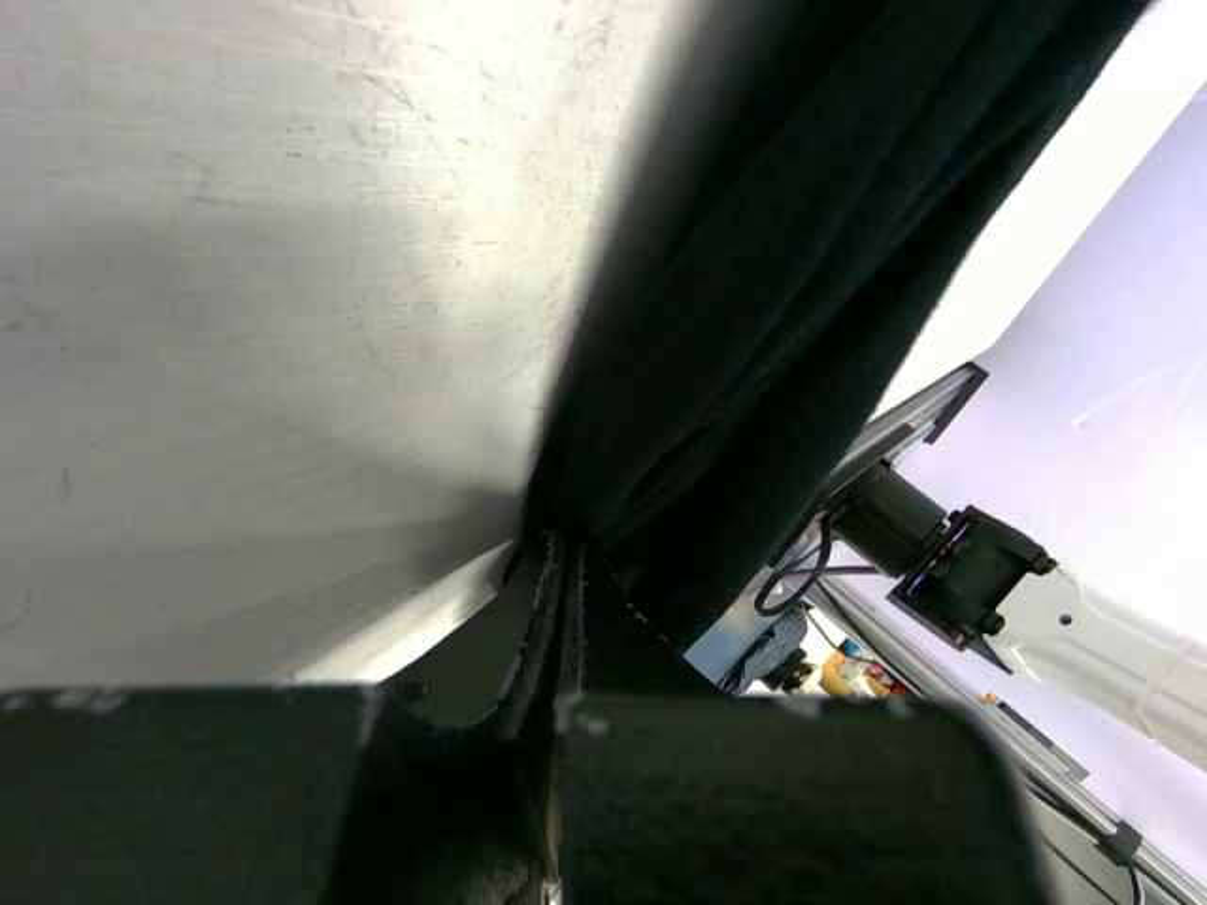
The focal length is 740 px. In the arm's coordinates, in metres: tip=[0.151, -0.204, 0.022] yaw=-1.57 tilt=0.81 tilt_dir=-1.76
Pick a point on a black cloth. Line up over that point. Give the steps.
Black cloth: pixel (853, 142)
Spot straight below the gripper: (537, 511)
Error right in the image ≈ 0.052 m
Error up in the image ≈ 0.069 m
Image right, in the arm's axes = (cos(yaw), sin(yaw)) = (cos(-1.57), sin(-1.57)) = (0.001, -1.000)
Image up, in the arm's axes = (-sin(yaw), cos(yaw)) = (1.000, 0.001)
Move = error right × image right + error up × image up = 0.052 × (0.001, -1.000) + 0.069 × (1.000, 0.001) = (0.069, -0.052) m
Goal = tip + move = (0.151, -0.204) + (0.069, -0.052) = (0.220, -0.256) m
Length of the move = √(0.069² + (-0.052)²) = 0.086 m
Lined up before moving (within 0.02 m)? 0.086 ≥ 0.02, so no
